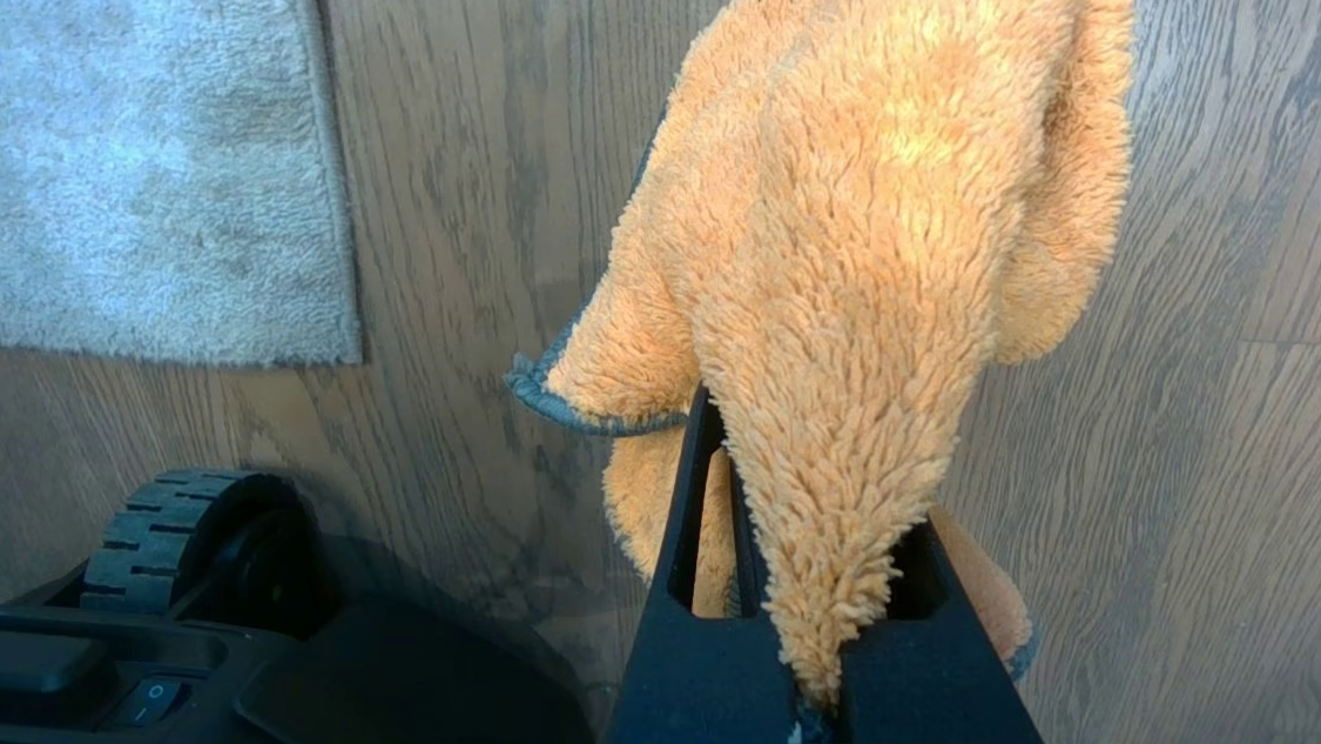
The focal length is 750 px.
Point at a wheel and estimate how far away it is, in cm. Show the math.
Position in the image: (182, 525)
Edges: (143, 485), (205, 572)
Apparent span = sqrt((205 - 143)^2 + (572 - 485)^2) = 107 px
Actual span ≈ 6.3 cm
Depth = focal length * actual span / apparent span = 750 * 6.3 / 107 = 44.2 cm
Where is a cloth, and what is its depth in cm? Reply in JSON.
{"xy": [161, 228], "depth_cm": 42.8}
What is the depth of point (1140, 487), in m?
0.50
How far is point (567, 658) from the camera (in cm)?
56.6
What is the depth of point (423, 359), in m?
0.48
